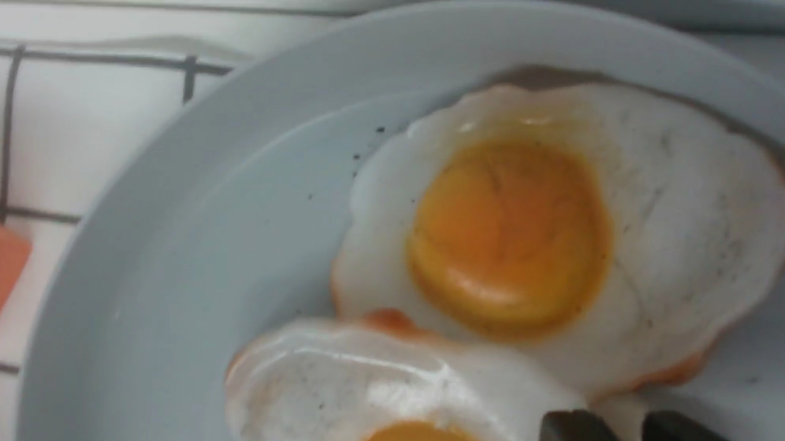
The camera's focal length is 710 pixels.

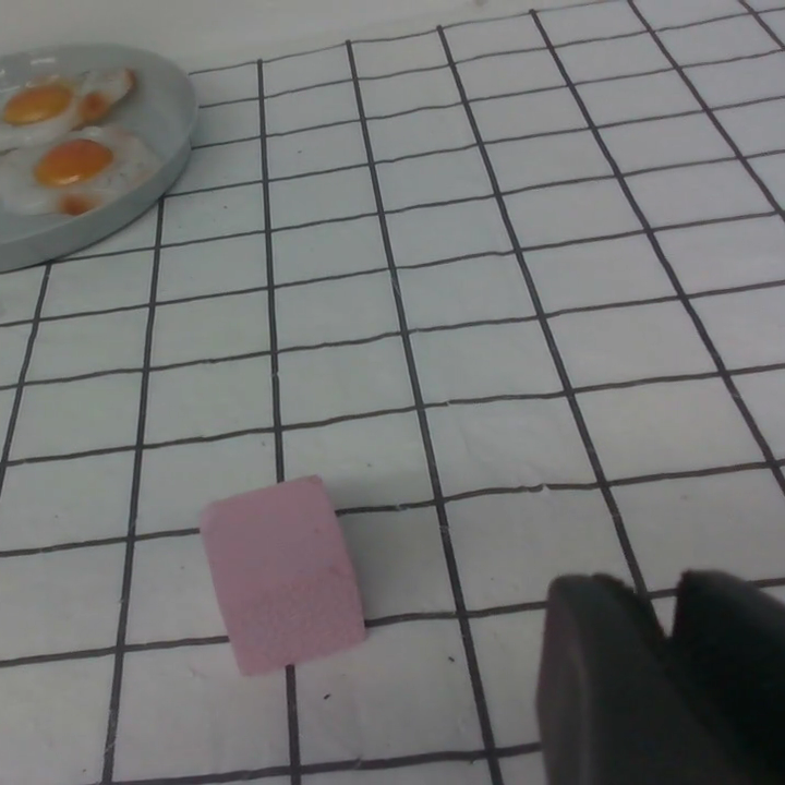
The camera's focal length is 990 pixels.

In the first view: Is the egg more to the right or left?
Right
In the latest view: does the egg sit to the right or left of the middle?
Left
